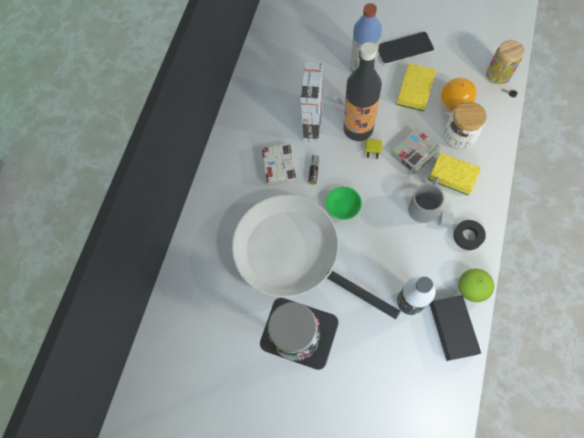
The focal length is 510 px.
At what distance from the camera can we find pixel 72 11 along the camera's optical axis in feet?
8.255

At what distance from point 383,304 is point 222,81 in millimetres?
685

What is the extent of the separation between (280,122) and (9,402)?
1.505 metres

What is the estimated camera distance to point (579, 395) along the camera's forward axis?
1.776m

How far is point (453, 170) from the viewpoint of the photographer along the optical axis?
1186mm

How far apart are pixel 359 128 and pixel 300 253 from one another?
0.327 m

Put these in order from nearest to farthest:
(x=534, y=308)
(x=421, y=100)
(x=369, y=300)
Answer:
(x=369, y=300) → (x=421, y=100) → (x=534, y=308)

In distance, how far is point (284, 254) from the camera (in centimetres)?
116.7

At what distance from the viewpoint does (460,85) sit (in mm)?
1213

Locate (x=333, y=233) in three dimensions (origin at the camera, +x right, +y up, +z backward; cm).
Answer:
(9.3, -3.2, -114.4)

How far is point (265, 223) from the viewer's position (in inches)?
47.08

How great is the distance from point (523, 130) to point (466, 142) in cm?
110.6

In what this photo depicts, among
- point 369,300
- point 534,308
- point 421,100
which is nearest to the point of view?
point 369,300

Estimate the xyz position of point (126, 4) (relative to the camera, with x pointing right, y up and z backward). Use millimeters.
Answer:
(-830, 1076, -2512)

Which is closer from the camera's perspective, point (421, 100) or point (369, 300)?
point (369, 300)

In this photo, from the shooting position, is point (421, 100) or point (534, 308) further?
point (534, 308)

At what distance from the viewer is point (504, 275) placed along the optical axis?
1.936 meters

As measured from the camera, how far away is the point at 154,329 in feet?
3.694

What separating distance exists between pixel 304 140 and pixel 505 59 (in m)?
0.510

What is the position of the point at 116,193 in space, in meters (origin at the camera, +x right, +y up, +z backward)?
(-0.312, 0.044, -0.891)

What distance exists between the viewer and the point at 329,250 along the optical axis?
115.1cm

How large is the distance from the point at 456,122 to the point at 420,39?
31.7 centimetres
